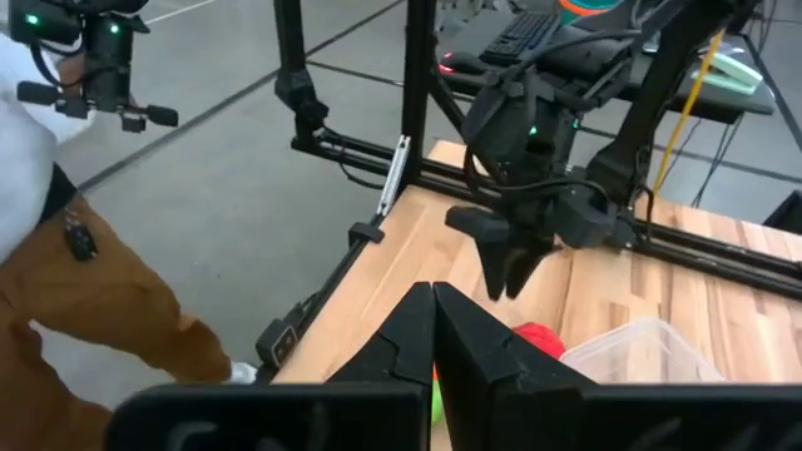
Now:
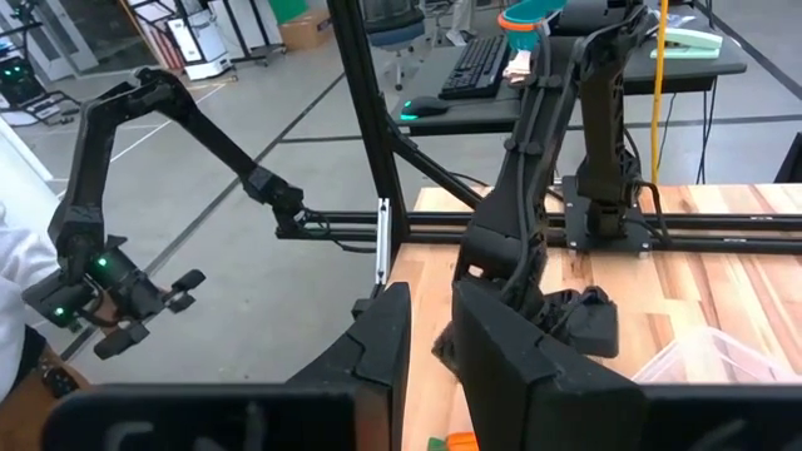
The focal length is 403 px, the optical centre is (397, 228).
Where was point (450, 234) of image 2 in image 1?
[456, 188]
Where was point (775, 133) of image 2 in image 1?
[772, 189]
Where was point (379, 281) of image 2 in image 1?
[380, 211]
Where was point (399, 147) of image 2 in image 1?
[436, 90]
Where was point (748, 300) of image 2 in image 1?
[700, 313]
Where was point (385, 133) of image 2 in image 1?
[426, 73]
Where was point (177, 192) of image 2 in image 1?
[186, 82]
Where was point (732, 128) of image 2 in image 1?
[736, 173]
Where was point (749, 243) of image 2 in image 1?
[718, 267]
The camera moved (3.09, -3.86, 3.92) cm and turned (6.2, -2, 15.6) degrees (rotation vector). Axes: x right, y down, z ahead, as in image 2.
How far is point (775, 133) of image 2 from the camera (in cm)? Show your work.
In image 1: (772, 189)
Lens distortion: small
Without the rotation = (772, 189) rotated by (-6.2, 2, -15.6) degrees = (773, 129)
Disparity in y = 129 - 133 = -4 px, too small to triangulate
Depth ≈ 245.0 cm
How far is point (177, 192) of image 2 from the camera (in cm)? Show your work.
In image 1: (186, 82)
Lens distortion: small
Without the rotation = (186, 82) rotated by (-6.2, 2, -15.6) degrees = (184, 188)
Disparity in x = 184 - 177 = 7 px, too small to triangulate
Depth ≈ 317.7 cm
